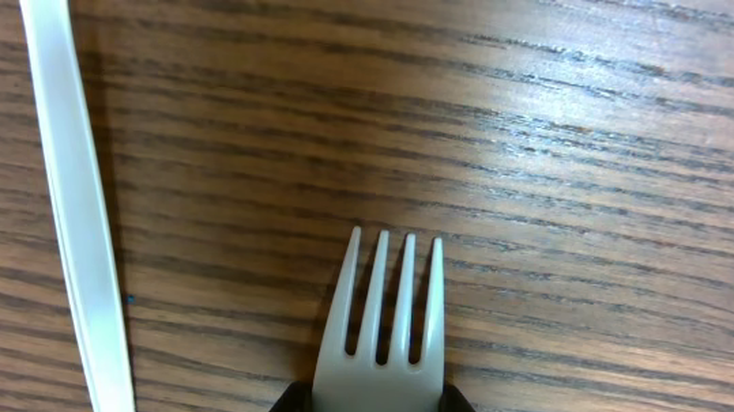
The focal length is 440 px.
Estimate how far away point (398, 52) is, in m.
0.077
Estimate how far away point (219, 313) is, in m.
0.095
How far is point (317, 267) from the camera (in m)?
0.090
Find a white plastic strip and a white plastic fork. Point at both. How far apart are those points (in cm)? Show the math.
White plastic strip: at (63, 109), depth ≈ 8.3 cm
White plastic fork: at (373, 400), depth ≈ 8.8 cm
Difference across the image ≈ 8.2 cm
Depth difference = 8.8 - 8.3 = 0.5 cm
Distance = √(difference across the image² + depth difference²) = √(8.2² + 0.5²) = 8.2 cm
